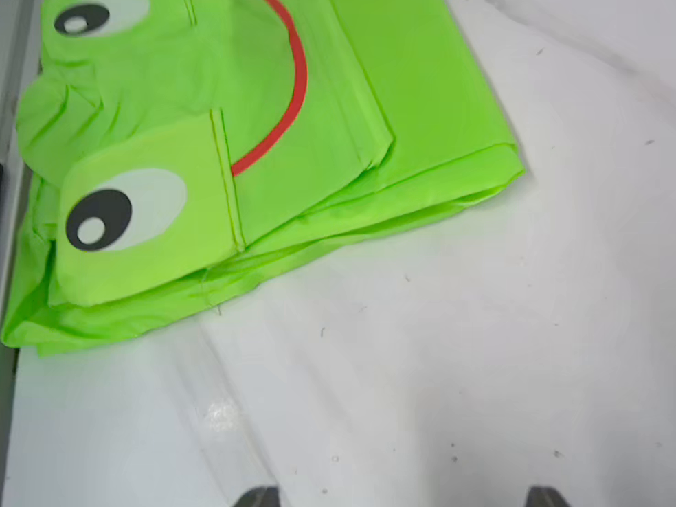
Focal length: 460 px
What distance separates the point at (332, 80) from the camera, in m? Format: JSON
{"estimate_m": 0.230}
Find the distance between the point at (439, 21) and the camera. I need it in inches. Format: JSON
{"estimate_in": 9.4}
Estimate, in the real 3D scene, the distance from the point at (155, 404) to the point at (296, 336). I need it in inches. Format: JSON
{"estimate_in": 2.4}
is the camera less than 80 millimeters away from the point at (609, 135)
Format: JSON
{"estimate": false}
